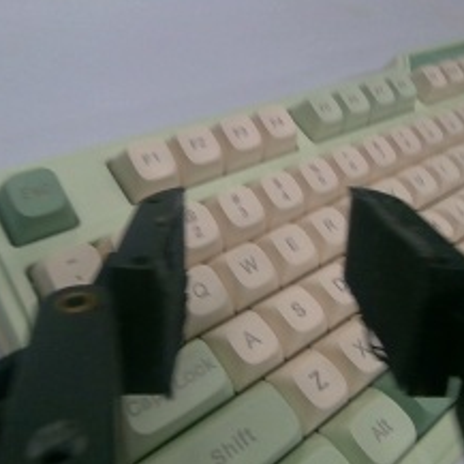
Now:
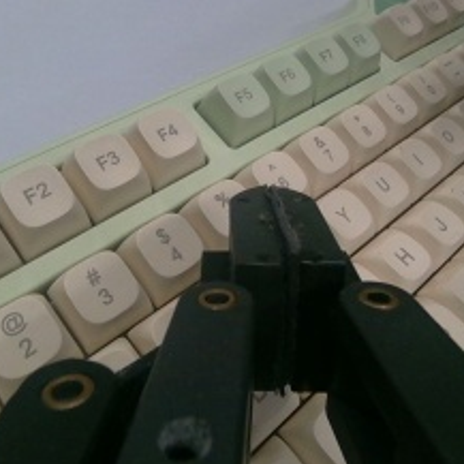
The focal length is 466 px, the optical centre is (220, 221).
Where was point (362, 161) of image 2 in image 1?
[405, 163]
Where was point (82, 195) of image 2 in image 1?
[224, 151]
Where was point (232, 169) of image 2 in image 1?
[314, 156]
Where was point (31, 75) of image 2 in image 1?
[151, 84]
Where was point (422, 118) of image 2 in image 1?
[447, 143]
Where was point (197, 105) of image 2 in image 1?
[290, 111]
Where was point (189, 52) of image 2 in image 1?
[265, 84]
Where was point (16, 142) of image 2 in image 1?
[143, 127]
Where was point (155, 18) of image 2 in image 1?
[239, 57]
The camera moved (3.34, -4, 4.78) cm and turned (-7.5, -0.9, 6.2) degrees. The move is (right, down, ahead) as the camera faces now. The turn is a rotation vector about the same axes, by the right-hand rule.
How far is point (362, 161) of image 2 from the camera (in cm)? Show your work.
In image 1: (405, 163)
Lens distortion: small
With the camera's turn undone = (405, 163) rotated by (7.5, 0.9, -6.2) degrees = (408, 78)
Shift in y = 78 − 161 = -83 px
Pixels from centre = 78 − 221 = -143 px
Depth = (focal length × move down − pixels from centre × move ahead) ÷ shift = (466 × (-4) − (-143) × 4.78) ÷ (-83) = (-1864 − (-683.54)) ÷ (-83) = -1180.46 ÷ (-83) = 14.2 cm
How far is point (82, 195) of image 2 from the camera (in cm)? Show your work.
In image 1: (224, 151)
Lens distortion: small
With the camera's turn undone = (224, 151) rotated by (7.5, 0.9, -6.2) degrees = (220, 87)
Shift in x = 220 − 82 = 138 px
Pixels from centre = 220 − 220 = 0 px
Depth = (focal length × move right − pixels from centre × move ahead) ÷ shift = (466 × 3.34 − 0 × 4.78) ÷ 138 = (1556.44 − 0) ÷ 138 = 1556.44 ÷ 138 = 11.3 cm
